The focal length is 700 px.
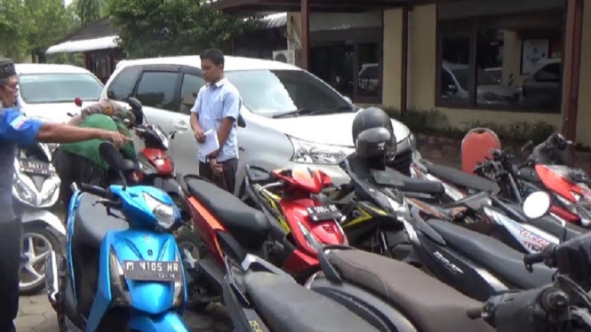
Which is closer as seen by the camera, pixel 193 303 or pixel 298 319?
pixel 298 319

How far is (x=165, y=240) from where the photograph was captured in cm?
334

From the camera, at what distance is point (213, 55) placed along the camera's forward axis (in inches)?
229

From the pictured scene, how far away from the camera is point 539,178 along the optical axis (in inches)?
176

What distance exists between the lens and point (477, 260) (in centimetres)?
322

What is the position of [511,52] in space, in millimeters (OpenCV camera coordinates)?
(3452, -1811, 11242)

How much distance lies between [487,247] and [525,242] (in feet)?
1.33

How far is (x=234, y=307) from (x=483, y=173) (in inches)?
107

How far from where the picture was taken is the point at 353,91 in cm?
1456

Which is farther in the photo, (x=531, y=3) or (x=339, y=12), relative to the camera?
(x=339, y=12)

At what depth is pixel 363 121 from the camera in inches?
205

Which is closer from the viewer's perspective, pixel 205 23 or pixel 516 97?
pixel 516 97

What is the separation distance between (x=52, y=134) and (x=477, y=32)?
31.2ft

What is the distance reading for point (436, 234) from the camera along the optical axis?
3.52 metres

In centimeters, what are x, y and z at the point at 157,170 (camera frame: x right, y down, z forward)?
(-112, 4, 574)

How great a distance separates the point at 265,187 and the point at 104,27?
23.6m

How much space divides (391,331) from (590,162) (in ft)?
24.4

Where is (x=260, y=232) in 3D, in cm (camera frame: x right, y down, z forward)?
(-21, 41, 432)

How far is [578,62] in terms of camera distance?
301 inches

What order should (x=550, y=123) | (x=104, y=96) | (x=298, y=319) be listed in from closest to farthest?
(x=298, y=319), (x=104, y=96), (x=550, y=123)

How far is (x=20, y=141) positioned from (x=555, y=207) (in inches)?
120

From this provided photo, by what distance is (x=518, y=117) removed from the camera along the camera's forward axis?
35.8 feet

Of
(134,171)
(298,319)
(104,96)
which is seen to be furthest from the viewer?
(104,96)
